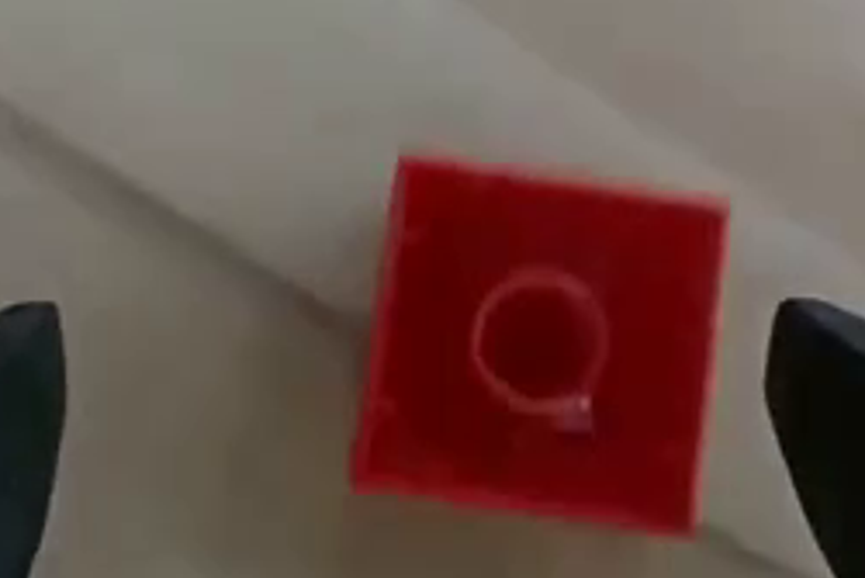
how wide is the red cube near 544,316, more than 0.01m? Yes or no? Yes.
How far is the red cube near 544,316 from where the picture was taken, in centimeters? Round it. 11cm.
